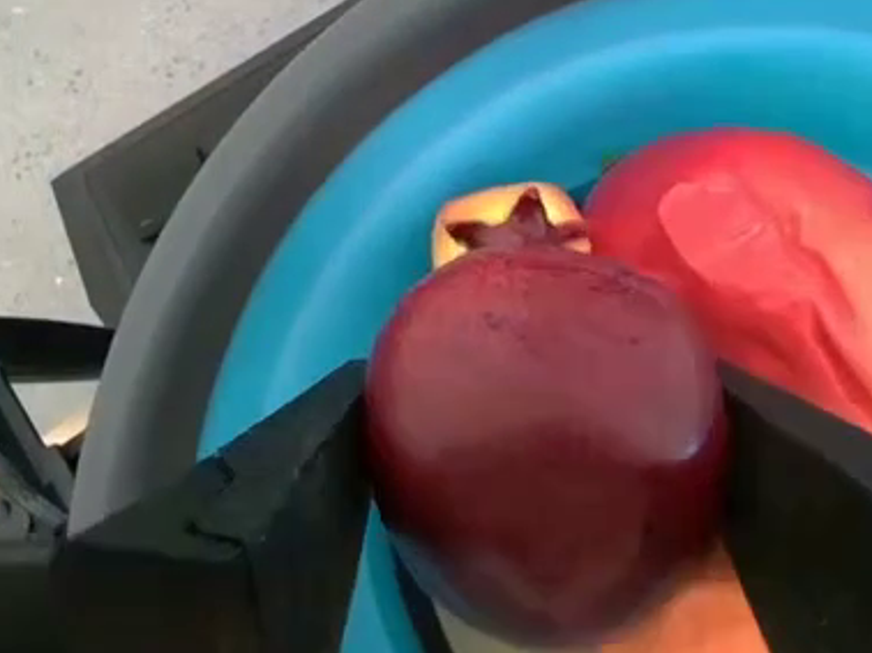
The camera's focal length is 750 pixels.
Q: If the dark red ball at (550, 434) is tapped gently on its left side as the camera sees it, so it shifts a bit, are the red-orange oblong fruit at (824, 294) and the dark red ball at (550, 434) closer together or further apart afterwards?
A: closer together
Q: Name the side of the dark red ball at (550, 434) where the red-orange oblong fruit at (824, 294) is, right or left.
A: right
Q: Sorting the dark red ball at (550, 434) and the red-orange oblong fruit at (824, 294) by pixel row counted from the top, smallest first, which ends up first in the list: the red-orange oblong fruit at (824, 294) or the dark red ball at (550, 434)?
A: the red-orange oblong fruit
